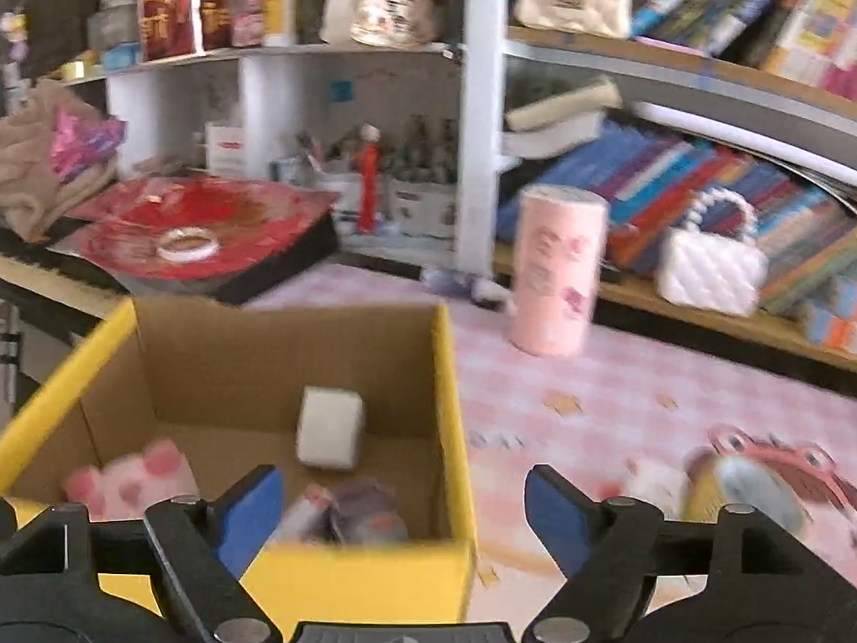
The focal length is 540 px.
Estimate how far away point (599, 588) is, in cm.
6.5
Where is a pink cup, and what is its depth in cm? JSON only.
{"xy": [559, 271], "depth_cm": 50.4}
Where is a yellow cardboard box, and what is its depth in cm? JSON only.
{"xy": [363, 583], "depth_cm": 19.8}
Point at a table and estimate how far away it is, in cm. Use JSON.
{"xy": [602, 401], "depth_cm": 48.3}
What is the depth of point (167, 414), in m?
0.424
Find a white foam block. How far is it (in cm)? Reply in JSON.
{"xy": [330, 427], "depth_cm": 37.7}
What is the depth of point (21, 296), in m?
0.680
